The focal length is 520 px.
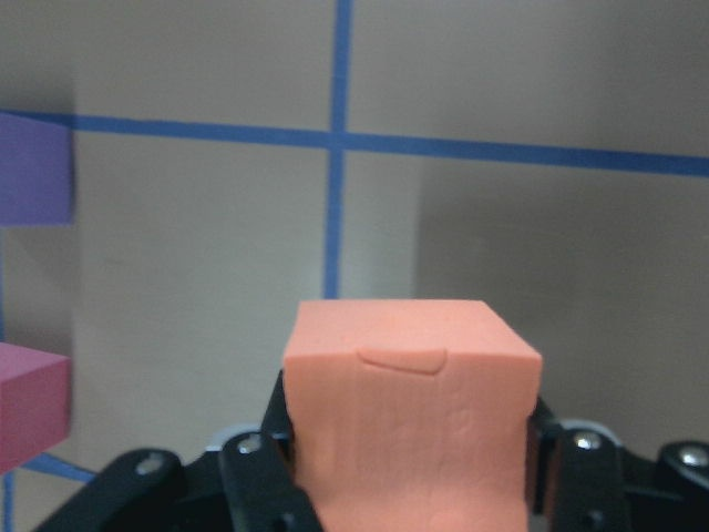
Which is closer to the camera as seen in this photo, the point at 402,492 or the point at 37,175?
the point at 402,492

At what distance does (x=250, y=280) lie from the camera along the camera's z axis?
0.318 meters

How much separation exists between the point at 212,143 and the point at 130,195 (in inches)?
2.56

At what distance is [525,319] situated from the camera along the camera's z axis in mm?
288

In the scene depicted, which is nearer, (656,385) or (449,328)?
(449,328)

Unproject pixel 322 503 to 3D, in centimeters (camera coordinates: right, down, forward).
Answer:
(-1.0, 5.9, 12.8)

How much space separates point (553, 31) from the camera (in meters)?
0.268

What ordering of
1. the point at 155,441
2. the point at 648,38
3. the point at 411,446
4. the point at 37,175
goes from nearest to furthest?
the point at 411,446 → the point at 648,38 → the point at 37,175 → the point at 155,441

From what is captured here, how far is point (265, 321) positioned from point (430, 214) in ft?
0.394

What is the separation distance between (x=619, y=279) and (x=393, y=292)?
0.400 feet

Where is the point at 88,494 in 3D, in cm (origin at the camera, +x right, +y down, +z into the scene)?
(-4.9, 4.1, 9.3)

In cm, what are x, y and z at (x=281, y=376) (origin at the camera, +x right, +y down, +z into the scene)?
(-2.2, 3.0, 13.9)

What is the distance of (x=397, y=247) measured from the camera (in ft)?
0.978

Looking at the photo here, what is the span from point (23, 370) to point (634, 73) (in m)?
0.387

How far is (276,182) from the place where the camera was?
0.308 meters

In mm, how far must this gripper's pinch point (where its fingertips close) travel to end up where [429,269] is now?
143

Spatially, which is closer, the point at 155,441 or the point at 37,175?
the point at 37,175

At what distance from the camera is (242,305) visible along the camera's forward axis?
321mm

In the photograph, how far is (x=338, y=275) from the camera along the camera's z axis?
0.307 metres

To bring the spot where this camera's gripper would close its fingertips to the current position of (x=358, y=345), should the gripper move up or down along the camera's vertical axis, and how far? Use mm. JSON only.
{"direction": "up", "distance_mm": 19}

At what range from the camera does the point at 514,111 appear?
0.277m

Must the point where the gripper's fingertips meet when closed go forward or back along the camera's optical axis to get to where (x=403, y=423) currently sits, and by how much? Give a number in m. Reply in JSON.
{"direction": "back", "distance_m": 0.033}

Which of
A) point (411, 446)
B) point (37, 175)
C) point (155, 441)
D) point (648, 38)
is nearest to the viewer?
point (411, 446)

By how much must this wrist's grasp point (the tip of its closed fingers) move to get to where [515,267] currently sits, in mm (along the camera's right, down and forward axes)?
(72, -37, 127)

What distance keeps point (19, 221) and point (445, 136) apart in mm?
247

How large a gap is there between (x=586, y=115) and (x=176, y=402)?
0.983ft

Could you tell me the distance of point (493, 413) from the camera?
0.411ft
